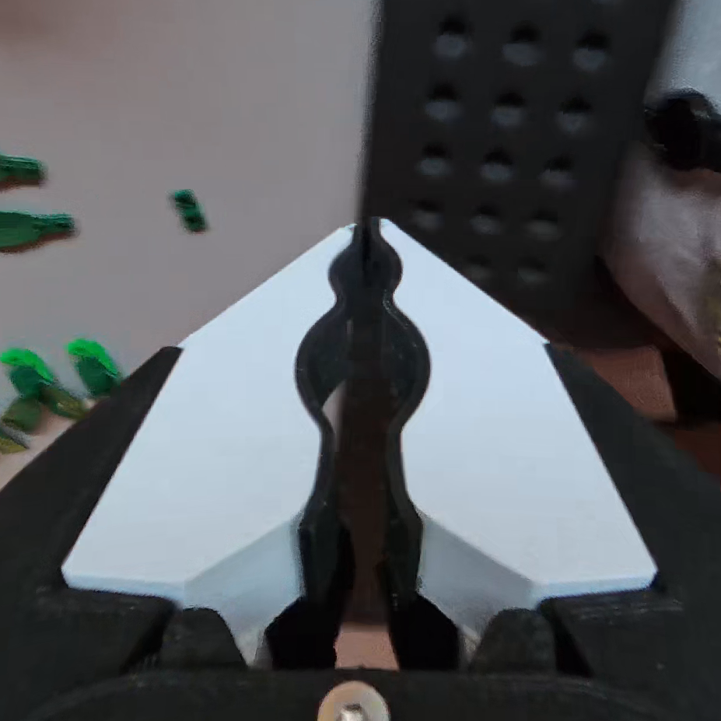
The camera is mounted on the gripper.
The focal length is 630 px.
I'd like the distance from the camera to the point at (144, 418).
About 85mm from the camera.
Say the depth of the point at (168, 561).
It's 70mm away.
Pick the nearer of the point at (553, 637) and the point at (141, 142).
Pretty sure it's the point at (553, 637).
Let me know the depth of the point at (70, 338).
About 293mm from the camera.
